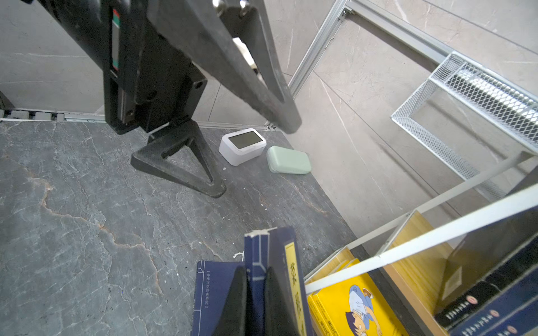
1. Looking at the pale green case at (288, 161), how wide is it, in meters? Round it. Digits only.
0.08
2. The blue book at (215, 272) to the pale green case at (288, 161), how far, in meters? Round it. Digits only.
0.35
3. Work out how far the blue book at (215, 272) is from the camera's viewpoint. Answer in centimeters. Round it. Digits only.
32
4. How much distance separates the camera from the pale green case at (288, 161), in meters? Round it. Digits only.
0.57
